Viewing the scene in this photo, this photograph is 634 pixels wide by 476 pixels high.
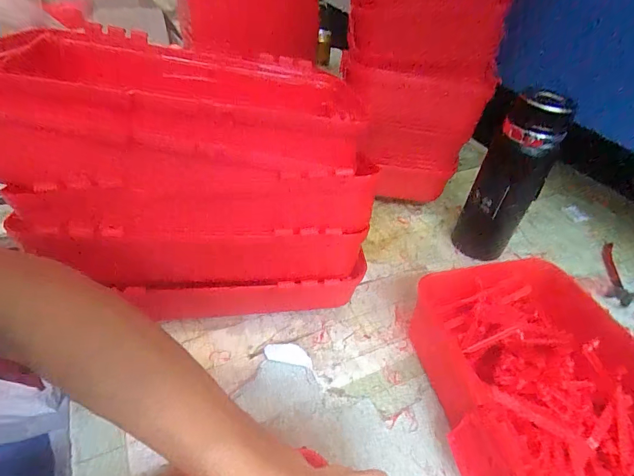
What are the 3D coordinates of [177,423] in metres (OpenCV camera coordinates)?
(-0.083, 0.110, 0.221)

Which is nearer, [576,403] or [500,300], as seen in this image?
[576,403]

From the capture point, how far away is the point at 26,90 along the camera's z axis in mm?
290

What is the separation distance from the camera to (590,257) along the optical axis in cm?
60.5

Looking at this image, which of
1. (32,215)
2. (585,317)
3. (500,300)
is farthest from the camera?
(500,300)

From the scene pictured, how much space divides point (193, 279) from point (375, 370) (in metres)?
0.22

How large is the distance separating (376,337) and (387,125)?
0.29m

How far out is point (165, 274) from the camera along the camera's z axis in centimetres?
37.5

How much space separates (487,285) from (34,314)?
0.43 metres

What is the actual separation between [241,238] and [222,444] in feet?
0.62

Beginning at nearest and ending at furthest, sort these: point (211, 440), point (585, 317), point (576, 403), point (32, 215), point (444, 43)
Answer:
point (211, 440)
point (32, 215)
point (576, 403)
point (585, 317)
point (444, 43)

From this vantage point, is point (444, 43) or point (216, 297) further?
point (444, 43)

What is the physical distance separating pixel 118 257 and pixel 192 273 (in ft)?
0.23

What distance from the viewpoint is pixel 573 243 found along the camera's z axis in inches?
24.91

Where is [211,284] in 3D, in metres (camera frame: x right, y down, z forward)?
(-0.112, 0.049, 0.391)

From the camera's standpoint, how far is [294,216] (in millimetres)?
362

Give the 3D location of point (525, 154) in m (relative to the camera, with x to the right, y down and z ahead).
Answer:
(0.266, -0.107, 0.474)

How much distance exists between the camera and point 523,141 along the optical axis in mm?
466

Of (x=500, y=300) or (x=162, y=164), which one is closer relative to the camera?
(x=162, y=164)

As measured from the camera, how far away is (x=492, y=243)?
559 millimetres

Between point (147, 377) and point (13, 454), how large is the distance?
1.528 feet

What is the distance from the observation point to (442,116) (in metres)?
0.53

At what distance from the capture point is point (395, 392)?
40.3 centimetres
